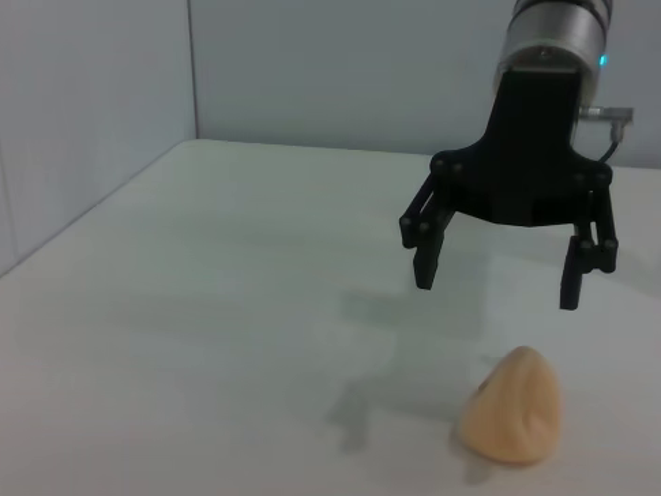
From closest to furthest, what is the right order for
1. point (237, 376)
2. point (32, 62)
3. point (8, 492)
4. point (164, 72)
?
point (8, 492), point (237, 376), point (32, 62), point (164, 72)

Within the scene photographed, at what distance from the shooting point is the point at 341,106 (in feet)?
2.869

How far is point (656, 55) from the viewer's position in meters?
0.811

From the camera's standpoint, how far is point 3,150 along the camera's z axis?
0.579 metres

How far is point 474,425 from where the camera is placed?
1.423 ft

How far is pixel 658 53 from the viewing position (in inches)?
31.91

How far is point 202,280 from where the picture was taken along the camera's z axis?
0.599 meters

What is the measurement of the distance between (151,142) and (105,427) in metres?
0.429

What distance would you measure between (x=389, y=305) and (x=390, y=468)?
0.563ft

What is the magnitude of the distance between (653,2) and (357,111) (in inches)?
11.59

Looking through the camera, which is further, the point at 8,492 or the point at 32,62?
the point at 32,62

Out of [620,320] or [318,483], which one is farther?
[620,320]

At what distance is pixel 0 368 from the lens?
19.11 inches

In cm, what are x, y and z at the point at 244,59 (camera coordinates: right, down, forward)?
(-9.0, -19.9, 87.1)

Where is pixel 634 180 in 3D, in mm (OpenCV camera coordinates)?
(294, -66, 826)

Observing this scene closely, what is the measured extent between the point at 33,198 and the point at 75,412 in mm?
230

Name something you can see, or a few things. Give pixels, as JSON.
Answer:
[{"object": "pastry", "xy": [513, 408]}]

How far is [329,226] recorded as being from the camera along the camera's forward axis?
0.697 m
